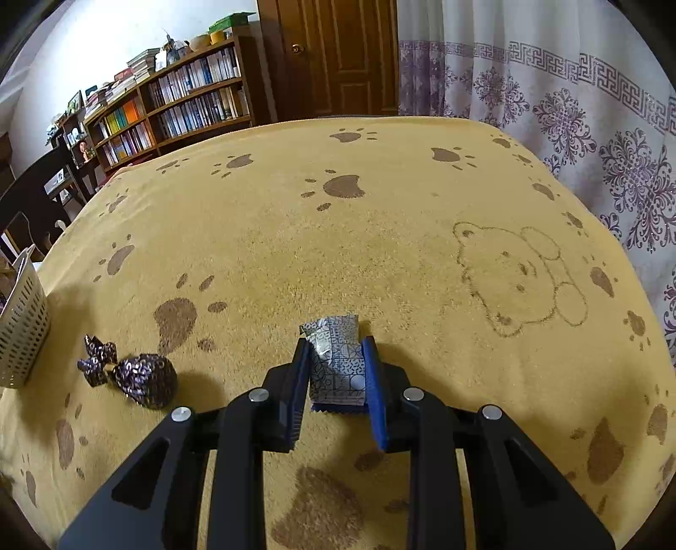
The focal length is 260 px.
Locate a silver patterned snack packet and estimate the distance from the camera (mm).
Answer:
(335, 367), 111 mm

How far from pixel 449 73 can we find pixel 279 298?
1001mm

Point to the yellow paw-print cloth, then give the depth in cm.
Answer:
(380, 220), 19.3 cm

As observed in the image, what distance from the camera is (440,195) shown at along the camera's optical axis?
0.210 meters

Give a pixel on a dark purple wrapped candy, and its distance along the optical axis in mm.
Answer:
(141, 376), 97 mm

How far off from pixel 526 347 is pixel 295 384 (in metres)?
0.125

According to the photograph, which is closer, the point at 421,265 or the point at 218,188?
the point at 421,265

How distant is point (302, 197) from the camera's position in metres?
0.224

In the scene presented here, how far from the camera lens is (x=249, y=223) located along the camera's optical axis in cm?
20.7

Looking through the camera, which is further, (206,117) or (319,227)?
(206,117)

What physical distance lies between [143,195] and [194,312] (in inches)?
10.52

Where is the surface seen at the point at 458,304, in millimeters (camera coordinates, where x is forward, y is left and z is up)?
(139, -71, -15)

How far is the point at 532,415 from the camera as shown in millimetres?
90

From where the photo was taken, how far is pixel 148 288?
172 mm

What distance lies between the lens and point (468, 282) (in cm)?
14.8

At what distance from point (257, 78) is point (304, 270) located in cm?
161.8

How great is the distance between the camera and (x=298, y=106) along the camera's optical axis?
4.516ft

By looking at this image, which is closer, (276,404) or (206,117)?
(276,404)

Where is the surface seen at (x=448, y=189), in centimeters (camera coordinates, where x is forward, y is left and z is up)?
(21.5, -10.4, 8.2)

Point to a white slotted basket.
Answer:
(21, 325)

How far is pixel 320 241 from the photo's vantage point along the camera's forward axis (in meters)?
0.183

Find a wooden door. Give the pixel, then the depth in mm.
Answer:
[338, 54], 1100 mm
